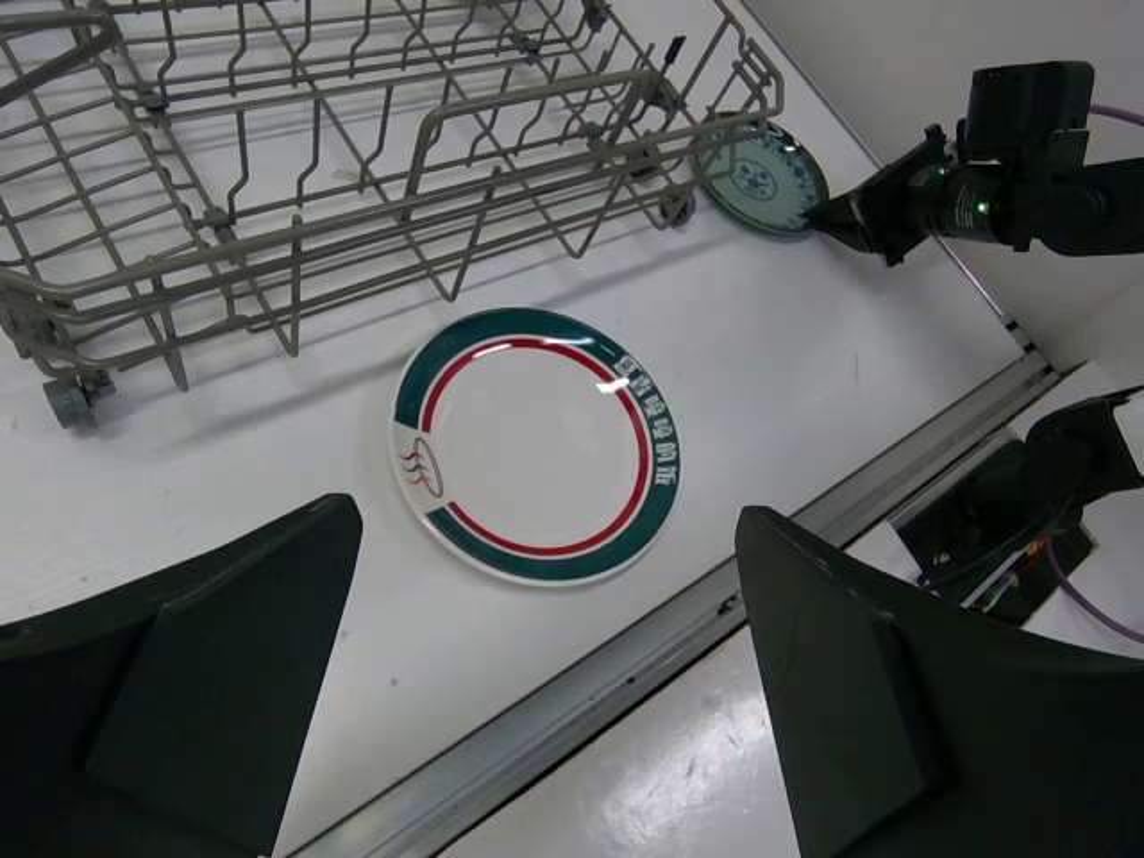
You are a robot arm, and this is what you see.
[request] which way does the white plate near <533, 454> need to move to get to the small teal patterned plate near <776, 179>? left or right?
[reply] right
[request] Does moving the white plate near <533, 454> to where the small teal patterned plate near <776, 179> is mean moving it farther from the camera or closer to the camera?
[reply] farther
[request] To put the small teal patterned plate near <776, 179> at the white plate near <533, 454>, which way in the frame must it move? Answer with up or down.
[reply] down
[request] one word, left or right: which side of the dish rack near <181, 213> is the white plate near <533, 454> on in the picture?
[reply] right
